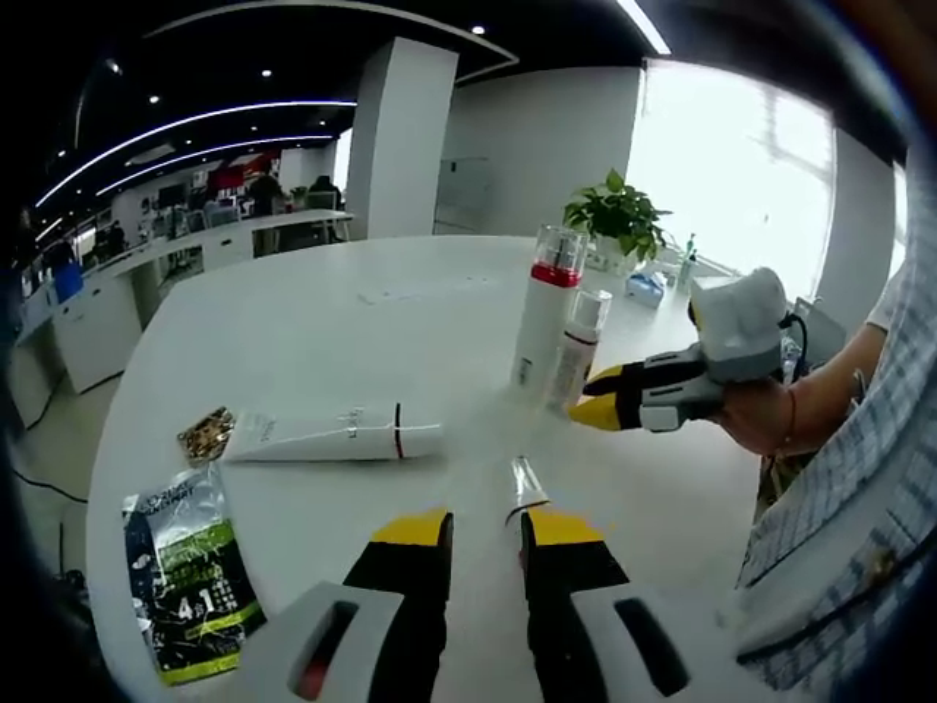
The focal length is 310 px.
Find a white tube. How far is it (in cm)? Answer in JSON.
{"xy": [362, 432], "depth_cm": 19.9}
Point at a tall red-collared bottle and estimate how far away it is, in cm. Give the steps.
Position in the image: (551, 286)
Edge pixels: (524, 309), (567, 317)
Span in the image = √((567 − 524)² + (317 − 309)²) = 44 px
Physical span ≈ 3.8 cm
Depth = focal length × physical span / span in the image = 310 × 3.8 / 44 = 26.8 cm
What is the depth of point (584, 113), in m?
1.854
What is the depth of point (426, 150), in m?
2.273
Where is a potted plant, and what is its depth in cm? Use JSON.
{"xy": [612, 211], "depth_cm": 89.6}
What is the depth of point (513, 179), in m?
2.567
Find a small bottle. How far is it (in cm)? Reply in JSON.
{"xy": [590, 308], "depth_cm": 23.6}
